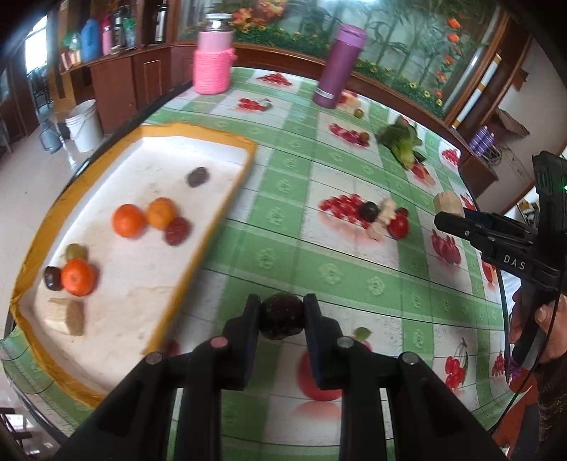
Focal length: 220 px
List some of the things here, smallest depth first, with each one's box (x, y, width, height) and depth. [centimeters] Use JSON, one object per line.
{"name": "white tray", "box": [11, 123, 245, 282], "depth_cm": 16.7}
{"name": "red cherry tomato", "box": [387, 213, 22, 27], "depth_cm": 24.6}

